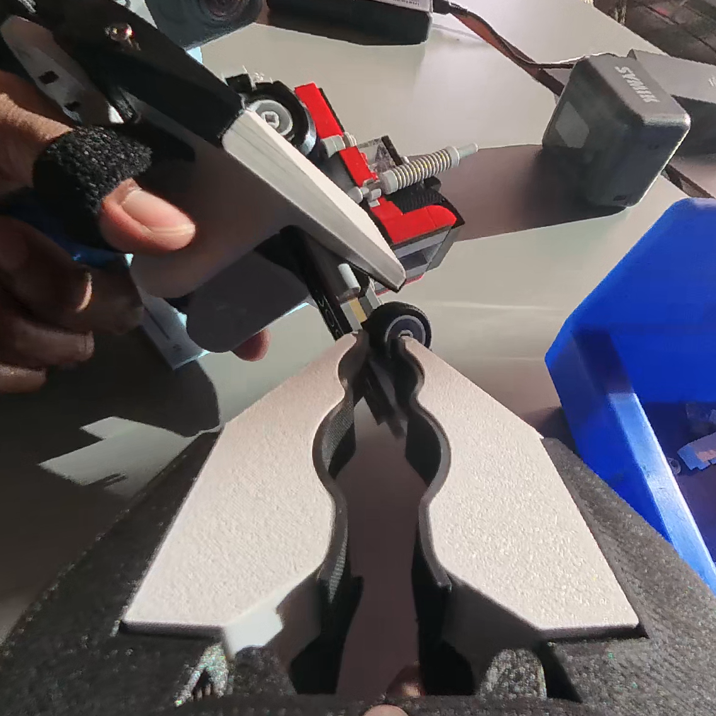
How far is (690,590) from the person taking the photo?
0.065 metres

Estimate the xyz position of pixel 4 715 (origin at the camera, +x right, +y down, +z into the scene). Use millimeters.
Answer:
(-38, 39, 55)

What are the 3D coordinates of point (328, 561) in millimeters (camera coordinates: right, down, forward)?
(-4, 30, 71)

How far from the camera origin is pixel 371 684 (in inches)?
6.17

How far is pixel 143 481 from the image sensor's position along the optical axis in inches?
7.45

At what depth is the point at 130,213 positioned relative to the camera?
144mm

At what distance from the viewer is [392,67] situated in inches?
15.75

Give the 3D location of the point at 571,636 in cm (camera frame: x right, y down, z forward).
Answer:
(2.7, 3.6, 6.1)

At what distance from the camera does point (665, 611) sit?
0.206ft

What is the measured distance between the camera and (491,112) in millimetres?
382

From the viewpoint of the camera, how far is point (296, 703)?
51 millimetres

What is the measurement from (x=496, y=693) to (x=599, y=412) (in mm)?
142

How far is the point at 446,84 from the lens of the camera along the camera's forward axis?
0.398m
